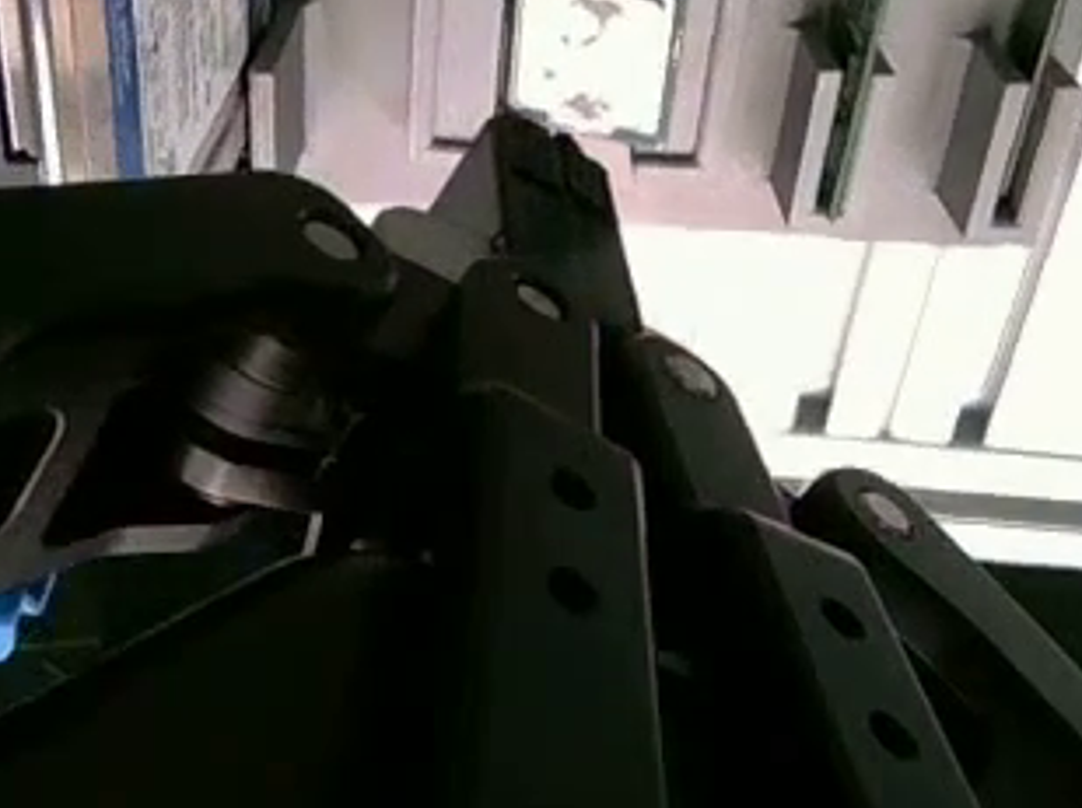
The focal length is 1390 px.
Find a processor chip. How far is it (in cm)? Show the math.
Position in the image: (593, 26)
Edges: (512, 36), (675, 60)
Size in the image = √((675 − 512)² + (60 − 36)²) = 165 px
Actual size ≈ 3.3 cm
Distance from the camera = focal length × actual size / size in the image = 1390 × 3.3 / 165 = 27.8 cm
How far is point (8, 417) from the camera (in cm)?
9.4
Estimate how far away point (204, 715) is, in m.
0.074
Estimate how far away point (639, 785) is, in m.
0.072
